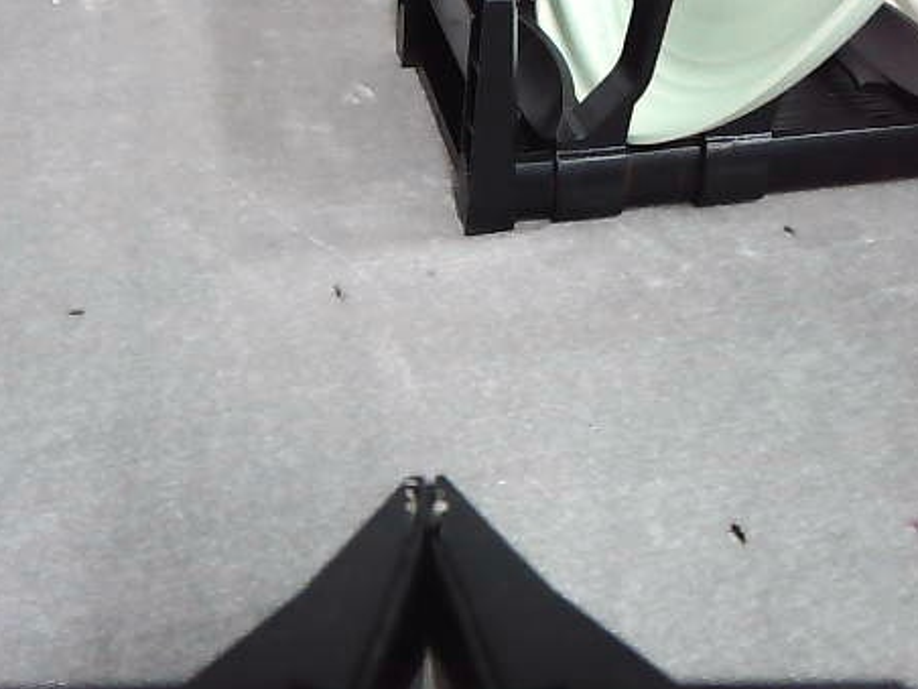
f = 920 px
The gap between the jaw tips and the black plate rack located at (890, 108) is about 11.0 in.
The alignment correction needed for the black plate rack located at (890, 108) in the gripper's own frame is 6.5 in to the right and 1.1 in up.
